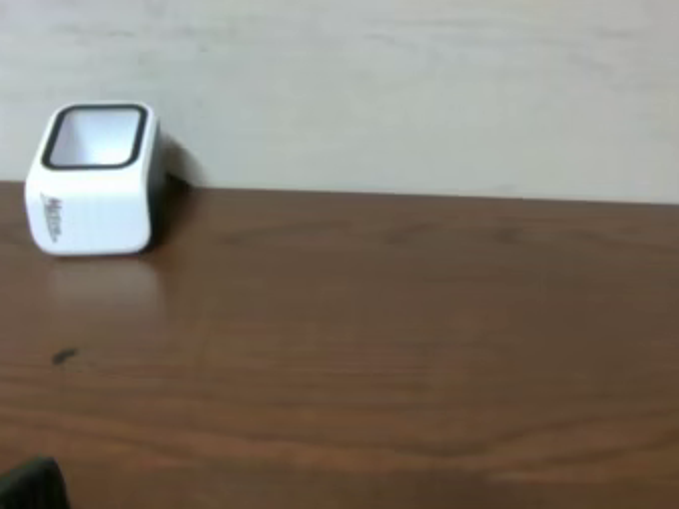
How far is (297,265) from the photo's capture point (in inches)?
19.52

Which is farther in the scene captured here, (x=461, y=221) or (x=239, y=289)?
(x=461, y=221)

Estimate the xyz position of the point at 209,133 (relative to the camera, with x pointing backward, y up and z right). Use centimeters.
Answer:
(-61.0, 11.0, -11.7)

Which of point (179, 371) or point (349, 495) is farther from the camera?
point (179, 371)

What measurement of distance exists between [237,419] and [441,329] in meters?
0.145

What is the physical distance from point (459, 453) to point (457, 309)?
135mm

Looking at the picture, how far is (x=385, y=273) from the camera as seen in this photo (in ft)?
1.590

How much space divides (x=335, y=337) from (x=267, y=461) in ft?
0.362

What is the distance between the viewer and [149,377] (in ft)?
1.257

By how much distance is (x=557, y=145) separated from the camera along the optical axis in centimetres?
57.9

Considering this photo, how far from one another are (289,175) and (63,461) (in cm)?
35.4

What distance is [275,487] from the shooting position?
309 mm

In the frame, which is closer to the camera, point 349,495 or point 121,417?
point 349,495

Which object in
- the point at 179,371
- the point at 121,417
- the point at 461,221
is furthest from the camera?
the point at 461,221

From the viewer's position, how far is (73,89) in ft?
1.983

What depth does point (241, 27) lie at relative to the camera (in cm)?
56.3

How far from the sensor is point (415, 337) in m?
0.414

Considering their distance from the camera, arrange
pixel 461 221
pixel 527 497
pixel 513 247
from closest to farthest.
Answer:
pixel 527 497, pixel 513 247, pixel 461 221

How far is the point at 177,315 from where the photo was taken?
44.0 cm

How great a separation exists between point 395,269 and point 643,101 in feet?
0.896

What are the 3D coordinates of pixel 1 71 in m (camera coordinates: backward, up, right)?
(-0.604, 0.162, -0.298)

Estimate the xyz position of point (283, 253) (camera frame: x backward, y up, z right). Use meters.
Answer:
(-0.515, 0.000, -0.043)

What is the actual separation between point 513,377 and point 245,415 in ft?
0.511
